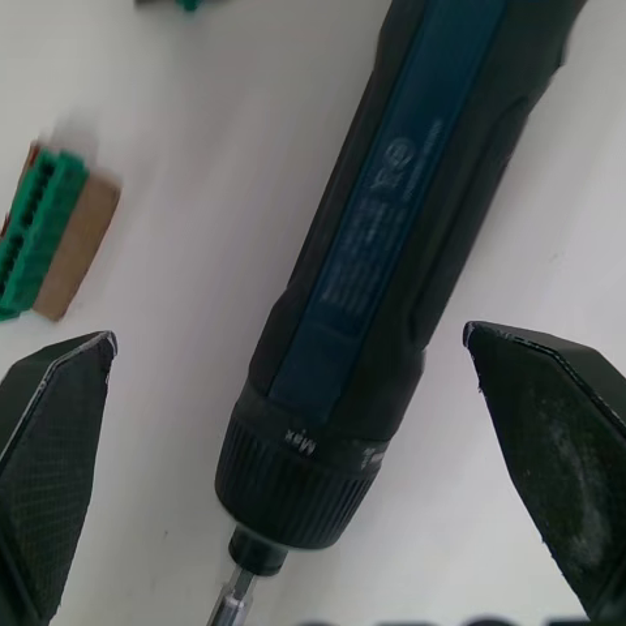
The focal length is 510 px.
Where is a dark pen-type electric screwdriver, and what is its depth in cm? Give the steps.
Pixel: (463, 68)
Opposite edges: (293, 271), (434, 326)
Size in the image = √((434 − 293)² + (326 − 271)²) = 151 px
True size ≈ 3.3 cm
Depth = focal length × true size ÷ size in the image = 510 × 3.3 ÷ 151 = 11.1 cm
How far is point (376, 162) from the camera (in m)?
0.108
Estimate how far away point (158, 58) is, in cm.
14.2
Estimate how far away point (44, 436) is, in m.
0.069
